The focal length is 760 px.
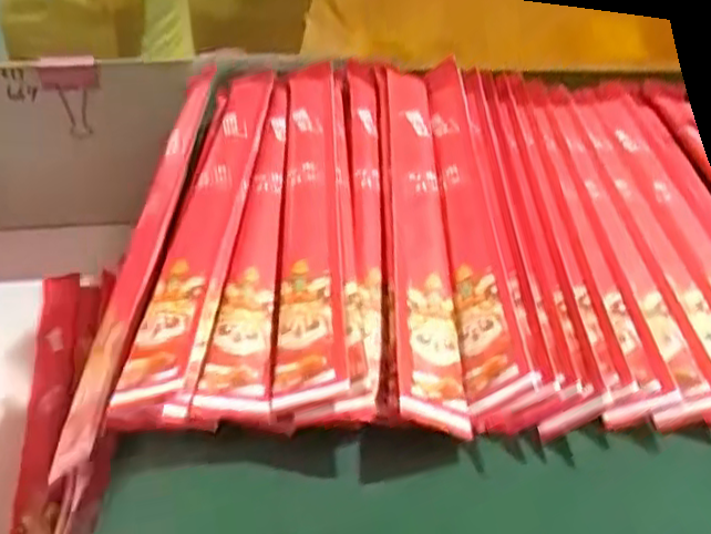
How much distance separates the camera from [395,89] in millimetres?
459

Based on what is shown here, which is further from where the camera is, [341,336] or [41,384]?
[41,384]

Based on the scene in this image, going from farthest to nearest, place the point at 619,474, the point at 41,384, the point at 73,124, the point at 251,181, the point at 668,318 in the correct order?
the point at 73,124
the point at 41,384
the point at 251,181
the point at 668,318
the point at 619,474

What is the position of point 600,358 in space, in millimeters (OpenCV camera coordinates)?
(99, 37, 306)

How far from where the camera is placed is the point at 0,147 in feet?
2.128

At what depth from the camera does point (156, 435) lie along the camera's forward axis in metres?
0.280

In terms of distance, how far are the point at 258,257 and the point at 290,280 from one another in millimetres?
25

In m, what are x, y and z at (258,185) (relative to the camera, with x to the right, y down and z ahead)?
(-0.050, -0.042, 0.390)

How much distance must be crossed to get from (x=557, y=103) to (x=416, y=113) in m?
0.120

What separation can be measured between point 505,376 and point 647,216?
0.154 metres

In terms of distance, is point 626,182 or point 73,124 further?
point 73,124

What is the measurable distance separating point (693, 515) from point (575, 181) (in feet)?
0.623

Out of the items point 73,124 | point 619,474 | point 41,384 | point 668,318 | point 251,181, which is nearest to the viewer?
point 619,474

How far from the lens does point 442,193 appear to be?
1.251 ft

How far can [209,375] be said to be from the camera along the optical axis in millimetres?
287

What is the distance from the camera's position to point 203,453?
0.913ft

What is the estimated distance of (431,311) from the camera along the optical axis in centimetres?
31.8

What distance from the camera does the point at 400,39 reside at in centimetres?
57.6

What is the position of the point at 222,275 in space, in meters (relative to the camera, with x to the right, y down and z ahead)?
(-0.058, 0.004, 0.332)

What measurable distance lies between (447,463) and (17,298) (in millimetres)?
437

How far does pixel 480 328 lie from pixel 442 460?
5.9 cm

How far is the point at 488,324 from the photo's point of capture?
1.013 ft

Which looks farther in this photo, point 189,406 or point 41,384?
point 41,384
